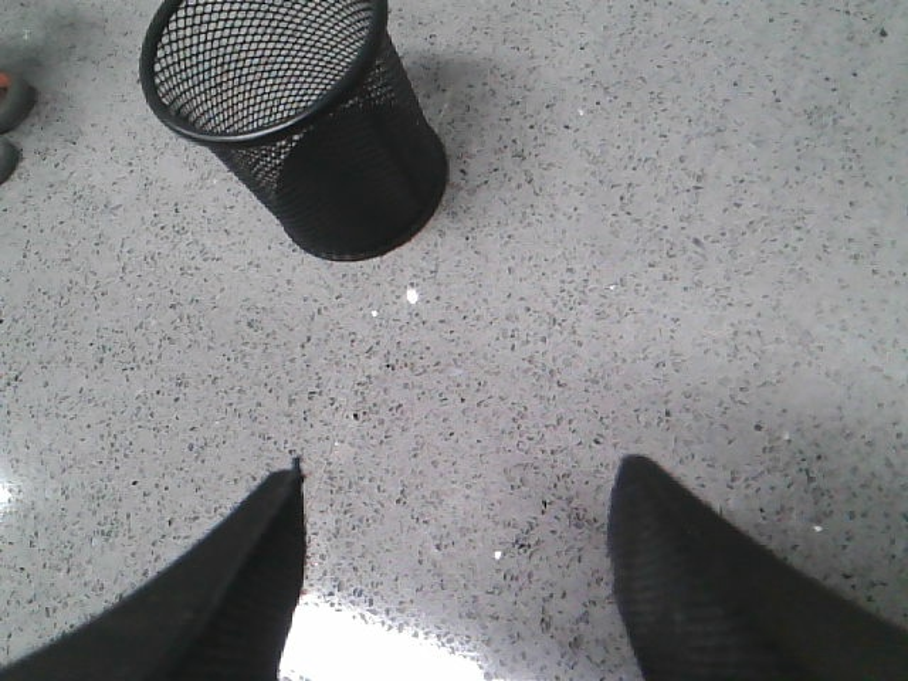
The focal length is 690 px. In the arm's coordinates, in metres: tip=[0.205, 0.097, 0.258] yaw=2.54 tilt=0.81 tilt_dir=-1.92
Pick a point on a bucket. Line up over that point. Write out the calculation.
Bucket: at (291, 121)
Spot straight below the gripper: (570, 574)
Gap right in the picture ~ -0.062 m
Gap up in the picture ~ 0.129 m
Picture right, in the arm's axes = (cos(yaw), sin(yaw)) = (cos(2.54), sin(2.54)) = (-0.824, 0.566)
Picture up, in the arm's axes = (-sin(yaw), cos(yaw)) = (-0.566, -0.824)
Move = gap right * picture right + gap up * picture up = -0.062 * (-0.824, 0.566) + 0.129 * (-0.566, -0.824) = (-0.022, -0.141) m
Target = tip + move = (0.205, 0.097) + (-0.022, -0.141) = (0.183, -0.044) m
Distance to move = sqrt((-0.022)**2 + (-0.141)**2) = 0.143 m
Lined up already (within 0.02 m)? 0.143 >= 0.02, so no
